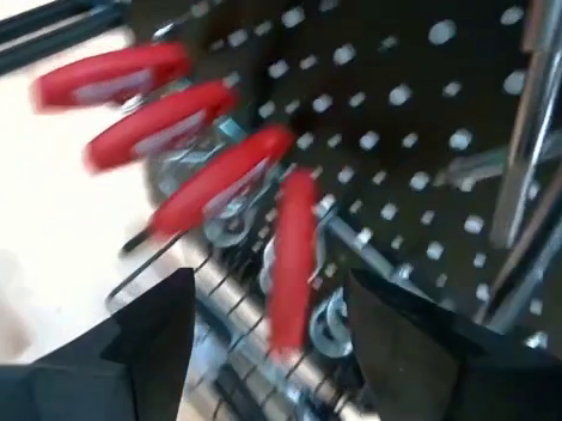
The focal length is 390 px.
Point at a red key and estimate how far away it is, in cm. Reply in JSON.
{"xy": [294, 229], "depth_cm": 15.3}
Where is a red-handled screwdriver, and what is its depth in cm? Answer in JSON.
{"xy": [233, 172], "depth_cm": 16.1}
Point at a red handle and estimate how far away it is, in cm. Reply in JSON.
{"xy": [168, 123], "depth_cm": 17.2}
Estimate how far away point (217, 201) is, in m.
0.161
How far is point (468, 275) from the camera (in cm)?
15.7
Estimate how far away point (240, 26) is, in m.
0.169
